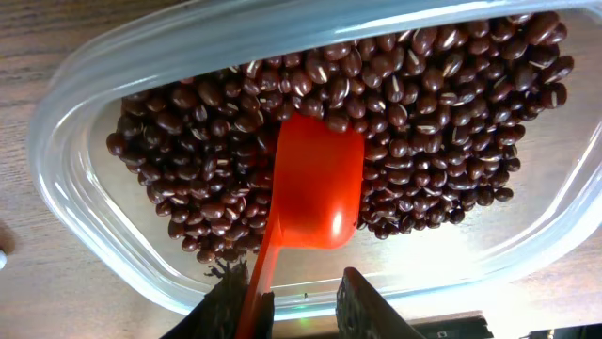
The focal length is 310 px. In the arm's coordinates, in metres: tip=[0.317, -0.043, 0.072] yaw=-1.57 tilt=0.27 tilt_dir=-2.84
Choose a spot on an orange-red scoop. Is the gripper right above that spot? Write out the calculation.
Orange-red scoop: pixel (314, 210)
Spot straight below the gripper: (295, 251)
Offset right in the image: about 0.006 m
Offset up in the image: about 0.018 m
Image right, in the arm's axes = (cos(yaw), sin(yaw)) = (cos(-1.57), sin(-1.57)) = (0.001, -1.000)
Image up, in the arm's axes = (-sin(yaw), cos(yaw)) = (1.000, 0.001)
Move = offset right * image right + offset up * image up = 0.006 * (0.001, -1.000) + 0.018 * (1.000, 0.001) = (0.018, -0.006) m
New position = tip + move = (0.317, -0.043) + (0.018, -0.006) = (0.335, -0.049) m
Length of the move = sqrt(0.018^2 + (-0.006)^2) = 0.019 m
Lined up (within 0.02 m)? 0.019 < 0.02, so yes
